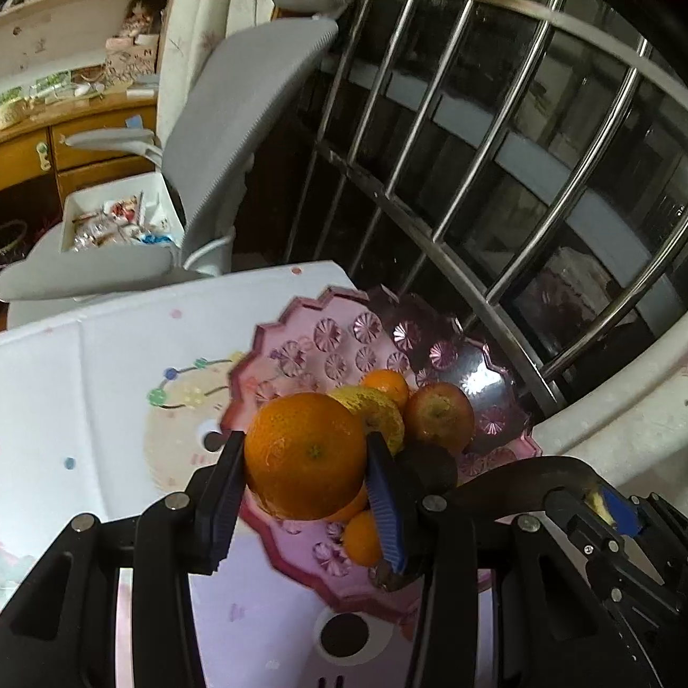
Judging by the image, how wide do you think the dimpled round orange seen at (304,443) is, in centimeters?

Roughly 4.0 centimeters.

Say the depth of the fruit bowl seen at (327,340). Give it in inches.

About 11.2 inches.

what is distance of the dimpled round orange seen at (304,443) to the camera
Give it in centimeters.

Estimated at 9.7 centimeters.

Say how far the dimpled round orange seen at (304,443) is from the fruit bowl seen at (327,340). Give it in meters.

About 0.192 meters.

